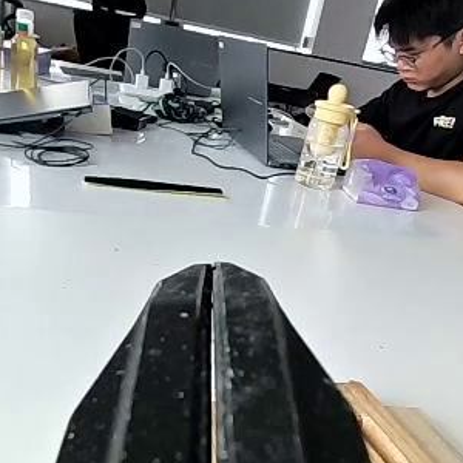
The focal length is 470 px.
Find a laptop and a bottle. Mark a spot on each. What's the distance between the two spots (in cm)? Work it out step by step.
Laptop: pixel (243, 62), depth ≈ 97.6 cm
Bottle: pixel (326, 153), depth ≈ 85.6 cm
Offset in the image plane ≈ 25.6 cm
Depth offset = 97.6 - 85.6 = 12.0 cm
Total distance = √(offset in the image plane² + depth offset²) = √(25.6² + 12.0²) = 28.3 cm
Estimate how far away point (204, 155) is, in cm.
94.1
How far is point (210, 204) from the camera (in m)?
0.690
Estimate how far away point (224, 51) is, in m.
1.081
